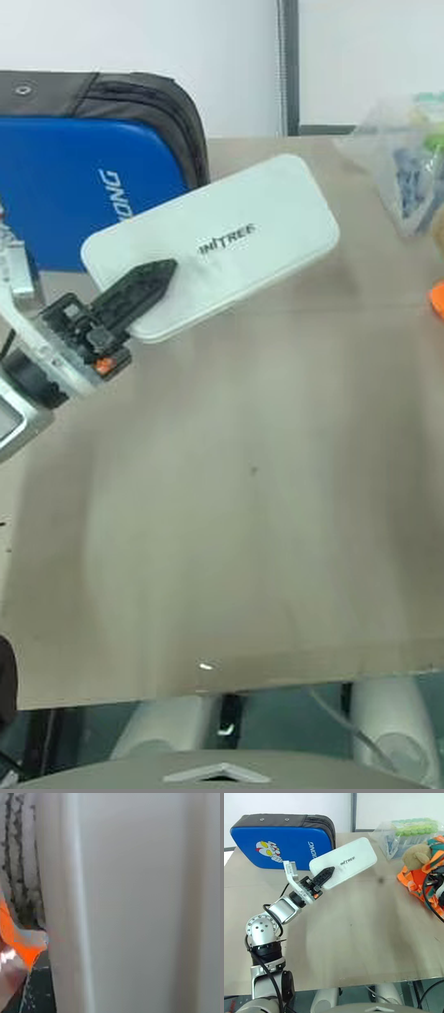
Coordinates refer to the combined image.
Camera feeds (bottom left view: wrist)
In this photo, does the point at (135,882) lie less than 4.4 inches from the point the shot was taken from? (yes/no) Yes.
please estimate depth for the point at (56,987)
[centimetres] 5.7 centimetres.
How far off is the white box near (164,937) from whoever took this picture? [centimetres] 5.7 centimetres.
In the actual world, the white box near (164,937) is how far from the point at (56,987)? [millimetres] 16 millimetres.
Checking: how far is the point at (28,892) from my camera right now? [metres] 0.063 metres.
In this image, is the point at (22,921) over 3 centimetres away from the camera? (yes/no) Yes.
